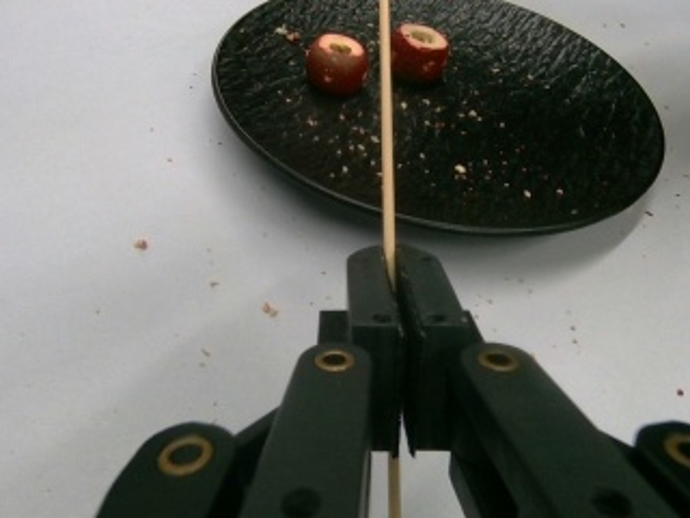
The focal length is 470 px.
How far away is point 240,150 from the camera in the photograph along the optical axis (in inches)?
8.18

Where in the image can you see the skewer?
[387, 130]

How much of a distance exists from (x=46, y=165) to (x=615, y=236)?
0.239 meters

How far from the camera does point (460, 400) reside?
0.072m

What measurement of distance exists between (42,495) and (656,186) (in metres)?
0.264

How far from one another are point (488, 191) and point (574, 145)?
0.060 meters

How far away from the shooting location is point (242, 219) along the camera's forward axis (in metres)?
0.182

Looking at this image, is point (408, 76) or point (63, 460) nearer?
point (63, 460)

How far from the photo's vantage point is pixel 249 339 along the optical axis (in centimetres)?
14.9

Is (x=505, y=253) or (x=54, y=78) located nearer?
(x=505, y=253)

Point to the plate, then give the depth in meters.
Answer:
(529, 130), 0.223 meters

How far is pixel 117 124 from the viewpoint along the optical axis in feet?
0.692

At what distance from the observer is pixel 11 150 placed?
0.194 m

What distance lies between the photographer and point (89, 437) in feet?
0.413

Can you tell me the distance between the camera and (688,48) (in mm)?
323

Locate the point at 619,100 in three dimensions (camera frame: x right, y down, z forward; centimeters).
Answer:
(13.6, -7.8, 23.1)

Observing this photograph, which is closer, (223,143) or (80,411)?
(80,411)

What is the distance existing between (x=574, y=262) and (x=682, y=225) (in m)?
0.063

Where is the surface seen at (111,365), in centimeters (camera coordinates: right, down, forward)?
(-7.0, 3.2, 13.9)
